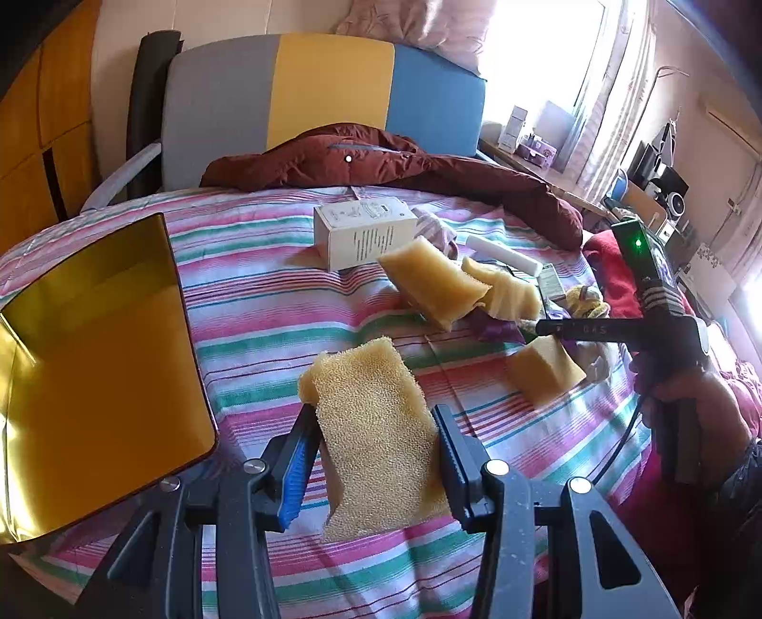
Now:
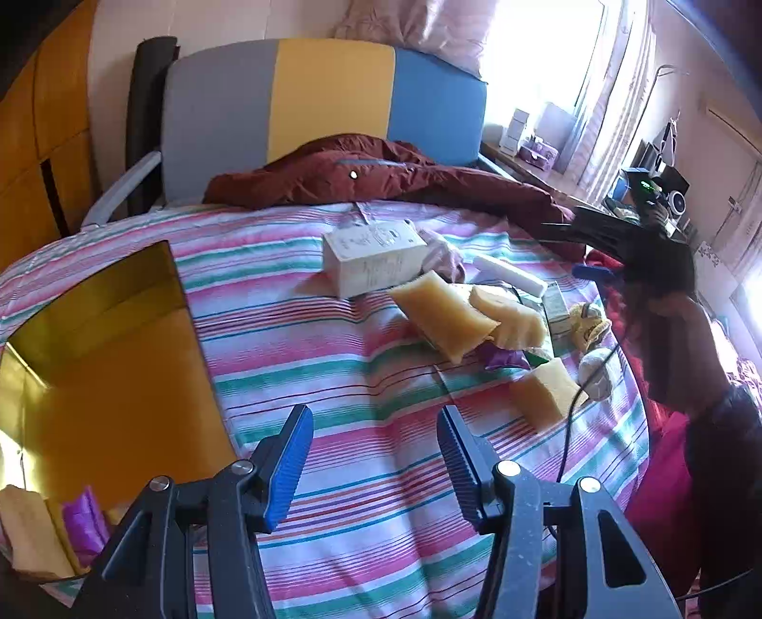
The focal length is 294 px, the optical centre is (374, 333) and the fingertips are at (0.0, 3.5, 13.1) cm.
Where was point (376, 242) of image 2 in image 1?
[367, 214]
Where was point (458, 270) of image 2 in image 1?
[451, 247]
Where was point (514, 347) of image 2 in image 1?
[507, 318]
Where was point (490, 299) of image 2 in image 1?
[481, 267]
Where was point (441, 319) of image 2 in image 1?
[429, 281]
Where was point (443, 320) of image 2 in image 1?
[431, 282]
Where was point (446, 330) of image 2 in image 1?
[435, 293]
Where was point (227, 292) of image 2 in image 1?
[217, 263]
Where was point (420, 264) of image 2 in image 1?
[411, 239]
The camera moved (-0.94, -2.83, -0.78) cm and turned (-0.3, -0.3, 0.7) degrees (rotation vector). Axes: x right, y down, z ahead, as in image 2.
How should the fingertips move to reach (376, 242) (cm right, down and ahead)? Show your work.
Match in image 1: (367, 214)
Lens distortion: too large to triangulate
Depth by eye: about 28.1 cm
Right of the camera: about 0.3 cm
Down from the camera: about -9.0 cm
From the fingertips = (right, down, depth) - fingertips = (0.3, -9.0, 28.1) - (0.0, 3.5, 13.1) = (0.3, -12.5, 15.0) cm
Between the fingers? no
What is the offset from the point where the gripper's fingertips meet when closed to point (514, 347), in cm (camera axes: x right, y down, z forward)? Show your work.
Match in image 1: (507, 318)
Lens distortion: too large to triangulate
Depth by eye: about 23.6 cm
Right of the camera: about 12.2 cm
Down from the camera: about 1.3 cm
From the fingertips = (right, down, depth) - fingertips = (12.2, 1.3, 23.6) - (0.0, 3.5, 13.1) = (12.2, -2.2, 10.5) cm
Between the fingers? no
